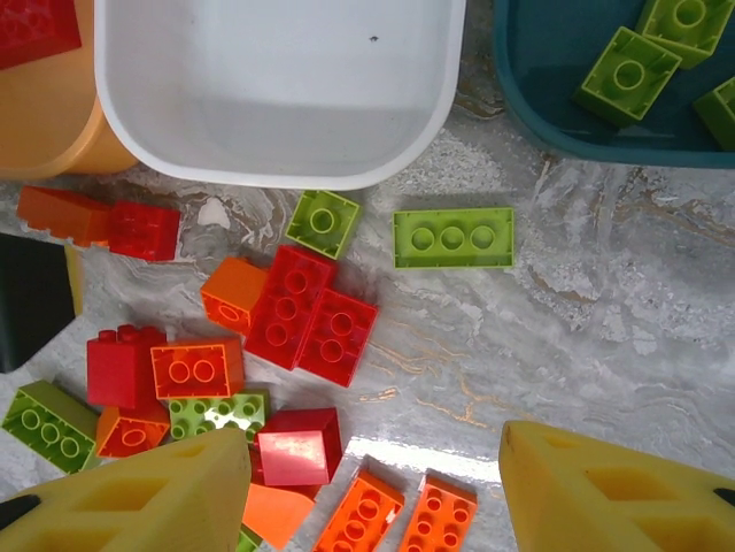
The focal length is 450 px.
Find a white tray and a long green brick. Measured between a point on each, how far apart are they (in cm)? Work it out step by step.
White tray: pixel (276, 161), depth ≈ 25.8 cm
Long green brick: pixel (454, 238), depth ≈ 24.2 cm
Gap in the image plane ≈ 10.9 cm
Depth gap = 25.8 - 24.2 = 1.6 cm
Total distance = sqrt(gap in the image plane^2 + depth gap^2) = sqrt(10.9^2 + 1.6^2) = 11.0 cm
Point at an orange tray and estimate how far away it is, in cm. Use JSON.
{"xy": [46, 127], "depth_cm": 28.4}
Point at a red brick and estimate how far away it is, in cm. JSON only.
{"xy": [35, 29], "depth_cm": 25.7}
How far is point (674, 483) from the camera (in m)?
0.06
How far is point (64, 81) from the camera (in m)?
0.28
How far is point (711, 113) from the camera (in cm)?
20.8
